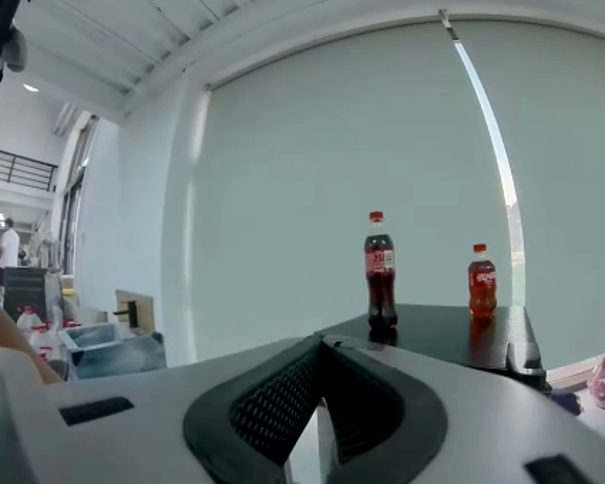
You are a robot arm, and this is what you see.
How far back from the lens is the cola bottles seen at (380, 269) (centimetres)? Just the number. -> 39
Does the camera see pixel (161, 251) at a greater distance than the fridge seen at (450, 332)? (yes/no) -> yes
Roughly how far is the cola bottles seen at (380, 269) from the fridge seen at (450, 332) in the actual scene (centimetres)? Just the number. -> 18
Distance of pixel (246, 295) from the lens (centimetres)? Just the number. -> 110
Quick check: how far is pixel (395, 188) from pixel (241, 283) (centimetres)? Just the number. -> 89
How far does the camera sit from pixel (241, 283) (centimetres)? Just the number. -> 112
